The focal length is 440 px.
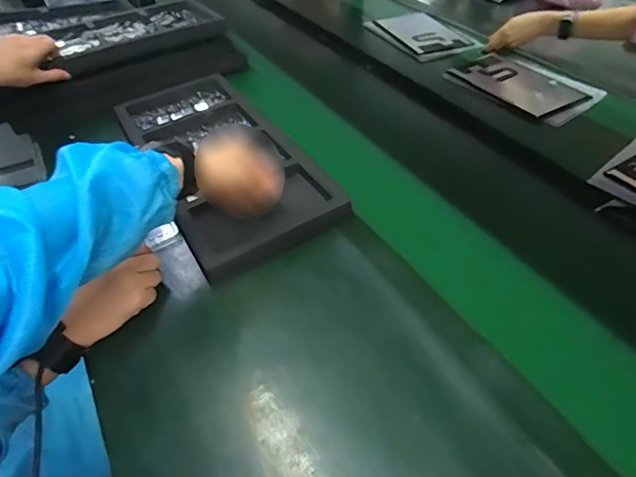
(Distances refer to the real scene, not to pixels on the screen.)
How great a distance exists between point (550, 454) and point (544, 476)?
0.77 inches

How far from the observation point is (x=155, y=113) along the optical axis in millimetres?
860

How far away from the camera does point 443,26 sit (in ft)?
3.73

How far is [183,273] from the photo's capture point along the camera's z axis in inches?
23.31

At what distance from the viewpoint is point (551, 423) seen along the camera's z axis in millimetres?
414

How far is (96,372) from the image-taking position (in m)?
0.50

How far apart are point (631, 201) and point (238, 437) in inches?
24.68

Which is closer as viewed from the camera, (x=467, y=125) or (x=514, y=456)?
(x=514, y=456)

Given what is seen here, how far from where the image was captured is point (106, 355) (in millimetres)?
525

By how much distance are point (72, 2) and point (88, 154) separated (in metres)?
1.05

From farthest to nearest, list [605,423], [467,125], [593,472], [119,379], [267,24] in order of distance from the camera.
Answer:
[267,24], [467,125], [119,379], [605,423], [593,472]

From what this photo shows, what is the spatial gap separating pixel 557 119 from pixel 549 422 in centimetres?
60.6

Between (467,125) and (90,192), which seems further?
(467,125)

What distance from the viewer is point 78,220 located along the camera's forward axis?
1.245 feet

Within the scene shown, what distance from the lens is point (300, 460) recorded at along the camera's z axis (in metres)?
0.42

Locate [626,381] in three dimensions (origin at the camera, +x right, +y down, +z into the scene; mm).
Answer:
(329, 152, 471)

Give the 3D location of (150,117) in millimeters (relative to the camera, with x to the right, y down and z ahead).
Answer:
(-327, -237, 858)

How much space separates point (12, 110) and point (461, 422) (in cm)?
91.0

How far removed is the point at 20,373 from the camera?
0.45m

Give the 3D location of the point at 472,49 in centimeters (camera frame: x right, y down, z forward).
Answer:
(36.5, -44.8, 104.3)

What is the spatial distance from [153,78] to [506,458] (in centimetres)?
91.1

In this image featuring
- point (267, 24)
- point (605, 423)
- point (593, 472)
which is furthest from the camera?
point (267, 24)

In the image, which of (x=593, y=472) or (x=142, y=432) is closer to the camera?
(x=593, y=472)
